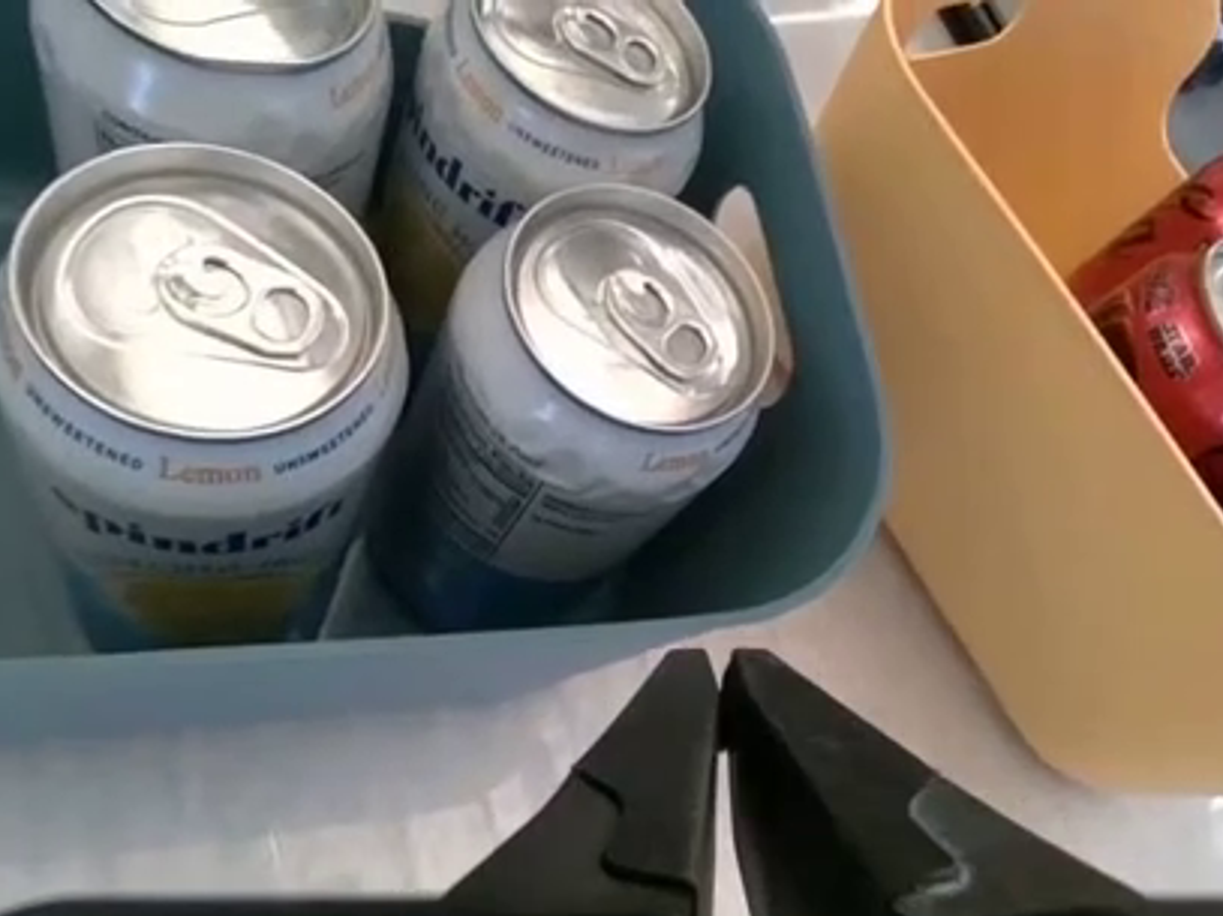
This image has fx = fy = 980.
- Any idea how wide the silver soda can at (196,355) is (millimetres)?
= 56
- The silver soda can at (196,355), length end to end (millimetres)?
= 84
